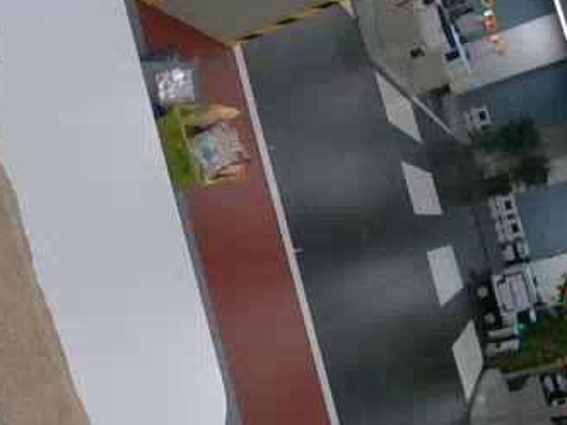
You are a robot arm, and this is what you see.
Operator: Find the distance between point [301, 325] and the camera.
Robot: About 10.0 ft.
Operator: Work out how far point [156, 173] is from the camera's viewpoint.
Robot: About 1.8 ft.
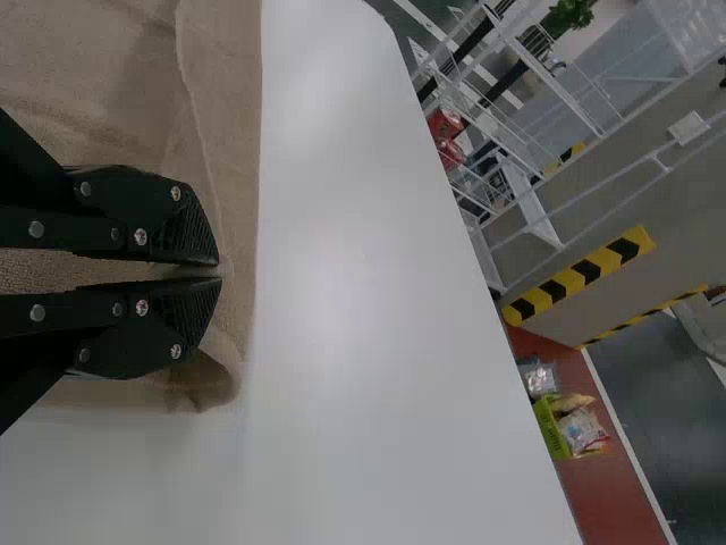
Operator: Find the distance between point [545, 407] and the camera.
Robot: About 6.1 ft.
Operator: Work out how far point [686, 252] is from the camera's viewpoint.
Robot: About 6.9 ft.
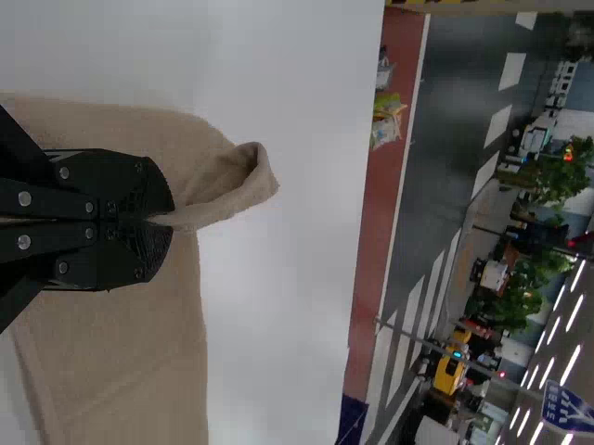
Operator: Find the distance between point [347, 22] and the camera.
Robot: About 1.6 ft.
Operator: Work out how far point [311, 192] is from the camera's viewpoint.
Robot: About 1.8 ft.
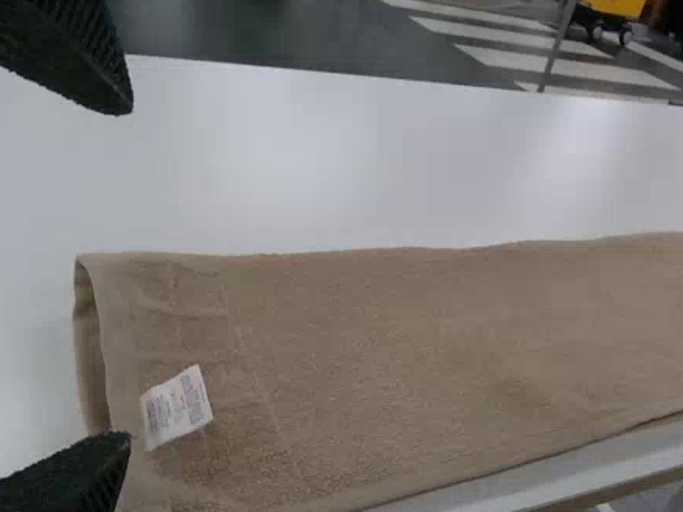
Operator: Find the distance between point [475, 506] and the camera.
Robot: About 0.8 ft.
Operator: Work out how far point [356, 314] is from the camera's viewpoint.
Robot: About 1.1 ft.
